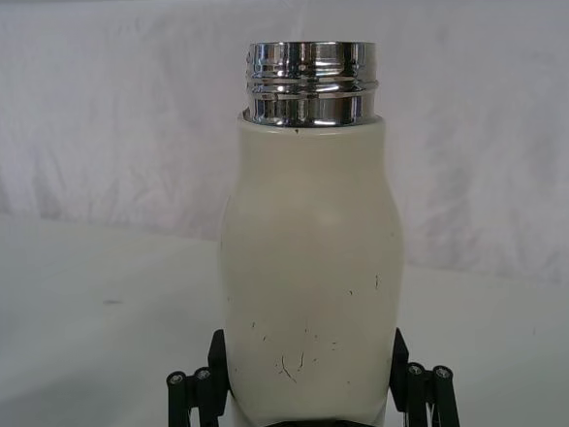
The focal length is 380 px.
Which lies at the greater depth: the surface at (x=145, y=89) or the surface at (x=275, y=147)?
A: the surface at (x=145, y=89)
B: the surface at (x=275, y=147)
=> A
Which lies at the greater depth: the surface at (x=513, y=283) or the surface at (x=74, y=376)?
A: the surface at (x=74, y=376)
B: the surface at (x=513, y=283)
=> B
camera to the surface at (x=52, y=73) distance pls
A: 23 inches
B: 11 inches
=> A
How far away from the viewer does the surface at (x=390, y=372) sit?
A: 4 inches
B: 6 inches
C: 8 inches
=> B
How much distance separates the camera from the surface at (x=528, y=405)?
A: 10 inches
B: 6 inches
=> A
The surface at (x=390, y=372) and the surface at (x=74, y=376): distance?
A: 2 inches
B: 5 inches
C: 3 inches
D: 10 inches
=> D
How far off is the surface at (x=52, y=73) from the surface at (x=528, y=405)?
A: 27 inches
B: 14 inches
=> A
